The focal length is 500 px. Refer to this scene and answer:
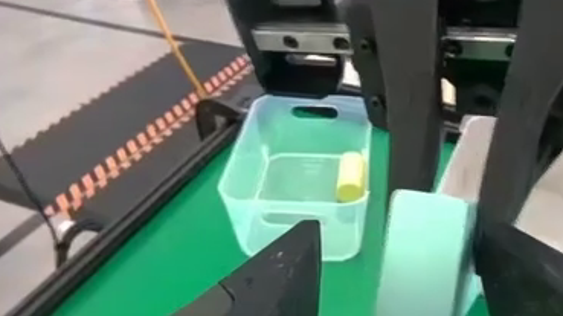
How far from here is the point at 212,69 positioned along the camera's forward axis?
9.130ft

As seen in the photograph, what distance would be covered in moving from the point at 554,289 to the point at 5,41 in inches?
144.88

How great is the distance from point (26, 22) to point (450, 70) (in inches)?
152.14

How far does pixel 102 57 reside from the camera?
299.5 centimetres

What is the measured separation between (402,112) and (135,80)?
273.9 cm

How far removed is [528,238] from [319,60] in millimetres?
132

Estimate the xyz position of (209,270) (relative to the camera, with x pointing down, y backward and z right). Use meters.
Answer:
(0.111, -0.500, -0.068)

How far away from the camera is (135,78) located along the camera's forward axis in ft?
9.04

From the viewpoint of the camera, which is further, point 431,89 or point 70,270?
point 70,270

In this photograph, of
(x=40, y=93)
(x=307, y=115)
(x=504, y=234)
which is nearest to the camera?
(x=504, y=234)

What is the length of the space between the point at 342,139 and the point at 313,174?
0.190 feet

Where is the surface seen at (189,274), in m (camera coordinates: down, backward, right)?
(0.113, -0.500, -0.087)

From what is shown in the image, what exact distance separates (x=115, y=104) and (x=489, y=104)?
2.54 meters

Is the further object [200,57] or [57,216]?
[200,57]

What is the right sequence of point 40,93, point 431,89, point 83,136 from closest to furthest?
point 431,89 < point 83,136 < point 40,93

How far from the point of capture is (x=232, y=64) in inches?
110.87

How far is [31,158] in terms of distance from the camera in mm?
2228

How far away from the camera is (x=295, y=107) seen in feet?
2.06

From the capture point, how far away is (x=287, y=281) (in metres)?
0.08

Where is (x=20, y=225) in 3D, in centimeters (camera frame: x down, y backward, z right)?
(24.4, -193.1, -92.8)

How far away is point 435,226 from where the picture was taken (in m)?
0.11

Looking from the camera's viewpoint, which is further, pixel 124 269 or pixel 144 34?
pixel 144 34

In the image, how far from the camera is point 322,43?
187mm
